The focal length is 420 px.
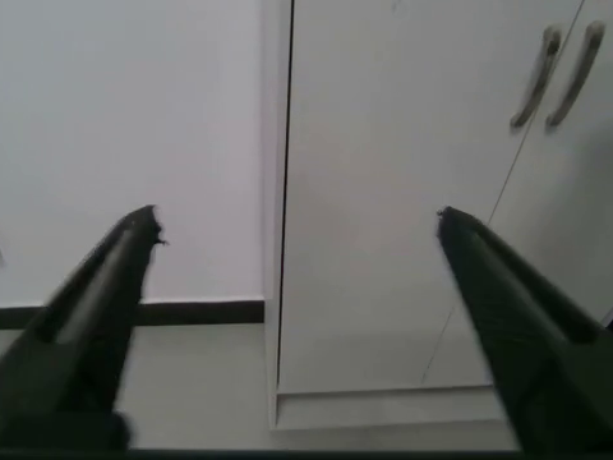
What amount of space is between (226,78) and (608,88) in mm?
512

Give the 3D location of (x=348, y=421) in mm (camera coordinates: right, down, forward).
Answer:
(83, 394, 854)

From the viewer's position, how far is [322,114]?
429 millimetres

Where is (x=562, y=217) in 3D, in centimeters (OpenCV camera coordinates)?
(33.2, -1.6, 57.2)

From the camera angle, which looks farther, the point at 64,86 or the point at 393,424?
the point at 393,424

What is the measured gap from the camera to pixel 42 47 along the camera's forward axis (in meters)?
0.611

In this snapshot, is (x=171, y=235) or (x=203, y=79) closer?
(x=203, y=79)

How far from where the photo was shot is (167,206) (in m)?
0.797

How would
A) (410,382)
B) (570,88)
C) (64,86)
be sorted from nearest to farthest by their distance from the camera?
(570,88) → (64,86) → (410,382)

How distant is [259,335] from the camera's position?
97.4 cm

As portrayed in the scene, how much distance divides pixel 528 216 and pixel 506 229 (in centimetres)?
3.0

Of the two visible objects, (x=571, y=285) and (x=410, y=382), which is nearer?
(x=571, y=285)

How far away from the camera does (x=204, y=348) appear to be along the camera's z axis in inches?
36.92

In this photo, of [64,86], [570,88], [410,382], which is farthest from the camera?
[410,382]

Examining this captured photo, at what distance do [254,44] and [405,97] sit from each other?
32.4cm

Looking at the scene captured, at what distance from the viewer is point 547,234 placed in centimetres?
58.6

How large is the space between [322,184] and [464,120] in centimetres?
16.7

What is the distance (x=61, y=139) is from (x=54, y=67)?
0.124 metres

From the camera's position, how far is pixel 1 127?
0.663 meters

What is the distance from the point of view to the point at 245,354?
0.938 meters

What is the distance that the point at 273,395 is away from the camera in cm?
74.5

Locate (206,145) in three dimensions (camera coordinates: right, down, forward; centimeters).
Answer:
(-18.4, -15.4, 73.9)

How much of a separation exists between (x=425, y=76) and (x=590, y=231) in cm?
35.0
